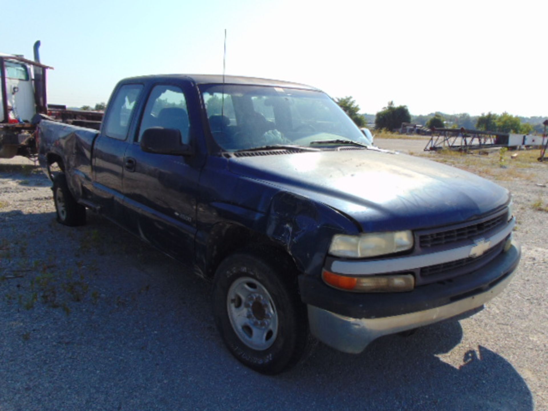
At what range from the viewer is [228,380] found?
2732 millimetres

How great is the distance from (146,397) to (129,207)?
6.29 feet

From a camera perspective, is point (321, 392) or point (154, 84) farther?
point (154, 84)

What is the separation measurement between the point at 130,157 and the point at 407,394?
9.53ft

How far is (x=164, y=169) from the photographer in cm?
347

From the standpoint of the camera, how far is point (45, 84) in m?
11.4

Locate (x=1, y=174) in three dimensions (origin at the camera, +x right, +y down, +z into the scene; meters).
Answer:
(-6.12, -0.69, 9.77)

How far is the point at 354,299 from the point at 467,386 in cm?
116

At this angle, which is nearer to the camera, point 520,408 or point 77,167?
point 520,408

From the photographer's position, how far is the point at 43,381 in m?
2.62

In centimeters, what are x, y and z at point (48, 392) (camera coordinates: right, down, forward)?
(-131, 109, 252)

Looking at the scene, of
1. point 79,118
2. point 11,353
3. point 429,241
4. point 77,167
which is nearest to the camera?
point 429,241

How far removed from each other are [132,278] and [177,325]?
1.07m

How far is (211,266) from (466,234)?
1719 millimetres

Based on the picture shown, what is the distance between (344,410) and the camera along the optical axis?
2.51m

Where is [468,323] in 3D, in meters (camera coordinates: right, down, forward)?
(1.61, 0.97, 3.59)

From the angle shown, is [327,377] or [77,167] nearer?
[327,377]

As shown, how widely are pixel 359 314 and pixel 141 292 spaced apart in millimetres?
2344

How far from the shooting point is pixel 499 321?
362 centimetres

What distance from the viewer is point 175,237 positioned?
3.40 metres

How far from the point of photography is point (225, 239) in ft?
10.0

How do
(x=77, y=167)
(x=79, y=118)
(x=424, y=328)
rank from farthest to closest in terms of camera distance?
(x=79, y=118)
(x=77, y=167)
(x=424, y=328)

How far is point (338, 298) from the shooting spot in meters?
2.28
